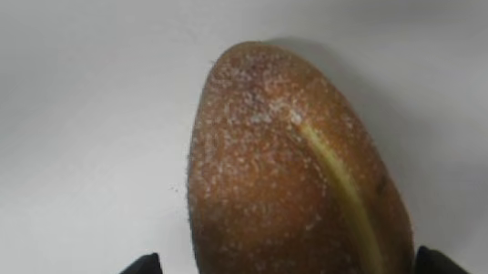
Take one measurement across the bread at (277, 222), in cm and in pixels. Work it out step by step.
Real span ≈ 5.9 cm
Endpoints: (197, 263), (385, 168)
Span in the image = sqrt((385 - 197)^2 + (263 - 168)^2) = 211 px
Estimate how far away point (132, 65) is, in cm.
16.1
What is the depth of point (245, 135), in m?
0.119
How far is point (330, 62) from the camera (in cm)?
16.6
